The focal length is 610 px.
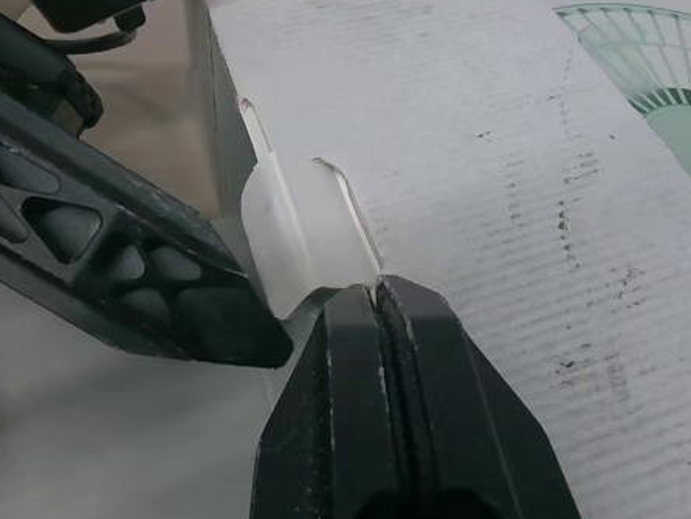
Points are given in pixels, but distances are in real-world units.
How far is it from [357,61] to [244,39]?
27 mm

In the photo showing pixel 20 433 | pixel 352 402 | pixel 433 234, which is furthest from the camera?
pixel 20 433

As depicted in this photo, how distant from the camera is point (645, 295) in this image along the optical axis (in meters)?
0.114

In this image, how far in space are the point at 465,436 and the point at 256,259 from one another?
67 mm

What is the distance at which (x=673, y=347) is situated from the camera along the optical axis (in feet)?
0.353

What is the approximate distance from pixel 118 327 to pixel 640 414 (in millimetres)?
88

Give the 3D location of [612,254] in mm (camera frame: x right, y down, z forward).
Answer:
(51, -1, 119)

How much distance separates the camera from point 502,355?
0.103m

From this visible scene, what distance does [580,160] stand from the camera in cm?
13.3

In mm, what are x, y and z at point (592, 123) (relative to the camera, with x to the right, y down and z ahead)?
(56, -31, 141)

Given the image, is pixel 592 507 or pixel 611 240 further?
pixel 611 240

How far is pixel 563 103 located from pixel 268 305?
84 millimetres

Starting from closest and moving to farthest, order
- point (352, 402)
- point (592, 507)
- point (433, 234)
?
point (352, 402), point (592, 507), point (433, 234)

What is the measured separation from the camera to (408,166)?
0.127 meters

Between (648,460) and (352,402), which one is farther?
(648,460)

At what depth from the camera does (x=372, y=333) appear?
78mm

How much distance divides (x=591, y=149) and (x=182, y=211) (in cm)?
8.9

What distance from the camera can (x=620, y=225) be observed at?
0.405 feet

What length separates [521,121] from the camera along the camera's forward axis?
0.456ft

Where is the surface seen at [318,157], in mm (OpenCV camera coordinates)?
(-6, -21, 125)

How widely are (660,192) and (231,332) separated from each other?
0.305 ft

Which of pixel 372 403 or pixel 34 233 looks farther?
pixel 34 233

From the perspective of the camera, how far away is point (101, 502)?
0.156 meters
